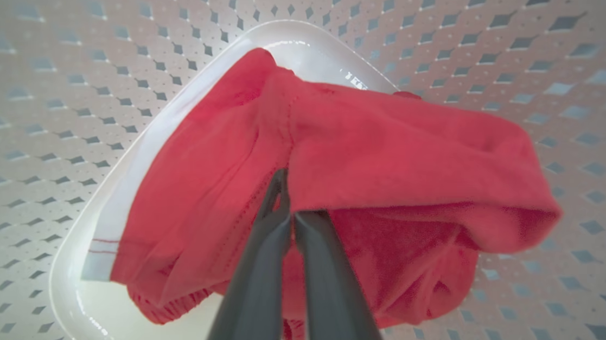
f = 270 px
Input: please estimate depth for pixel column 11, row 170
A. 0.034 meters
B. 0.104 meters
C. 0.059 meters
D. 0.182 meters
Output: B.
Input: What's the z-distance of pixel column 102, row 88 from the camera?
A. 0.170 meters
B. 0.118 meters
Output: B.
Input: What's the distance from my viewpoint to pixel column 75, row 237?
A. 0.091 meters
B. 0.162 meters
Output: B.
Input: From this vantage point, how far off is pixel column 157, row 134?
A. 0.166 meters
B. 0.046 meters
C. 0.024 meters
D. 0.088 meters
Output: A.
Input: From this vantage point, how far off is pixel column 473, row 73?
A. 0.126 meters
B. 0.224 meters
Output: A.
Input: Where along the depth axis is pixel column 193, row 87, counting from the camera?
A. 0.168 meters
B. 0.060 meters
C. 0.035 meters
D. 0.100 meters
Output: A.
